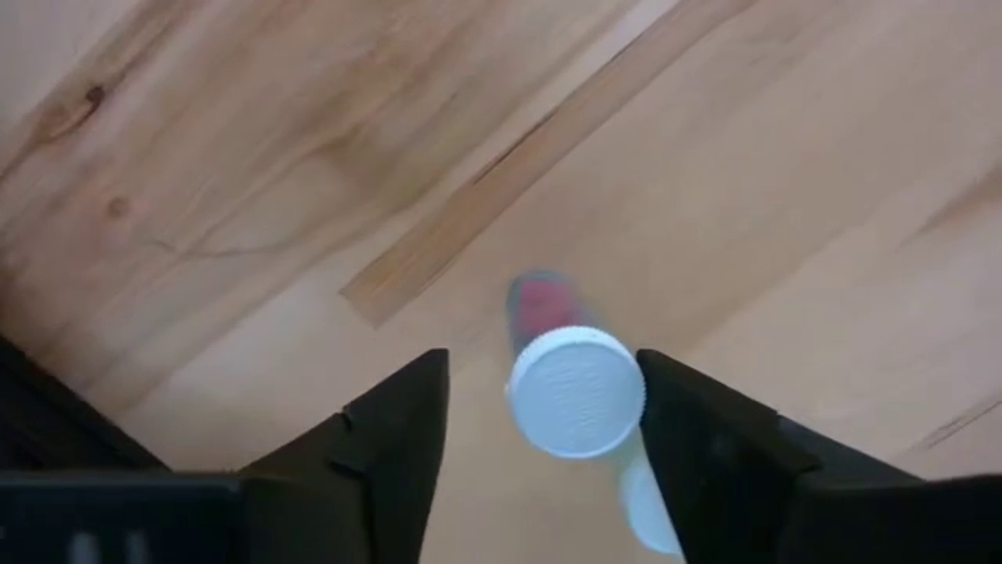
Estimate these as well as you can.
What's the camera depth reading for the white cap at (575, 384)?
10.1 centimeters.
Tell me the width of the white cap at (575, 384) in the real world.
The white cap at (575, 384): about 2.7 centimeters.
